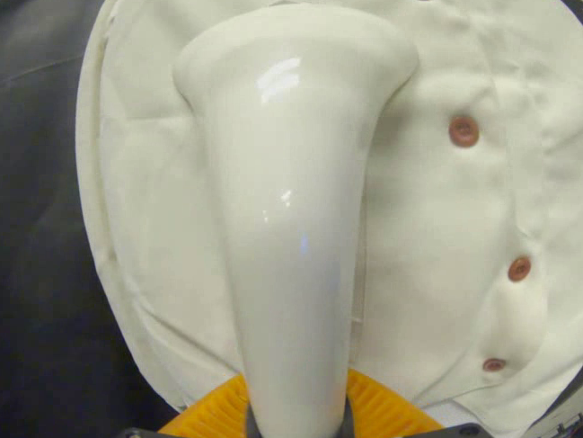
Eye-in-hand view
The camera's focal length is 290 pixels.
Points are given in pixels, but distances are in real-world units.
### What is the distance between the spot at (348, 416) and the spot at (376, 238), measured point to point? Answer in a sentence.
The distance separating the spot at (348, 416) and the spot at (376, 238) is roughly 9.7 centimeters.

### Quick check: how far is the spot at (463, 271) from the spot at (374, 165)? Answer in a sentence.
Measured point to point, the spot at (463, 271) and the spot at (374, 165) are 8.2 centimeters apart.

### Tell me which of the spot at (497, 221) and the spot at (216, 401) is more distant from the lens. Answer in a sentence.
Of the spot at (497, 221) and the spot at (216, 401), the camera is farther from the spot at (497, 221).

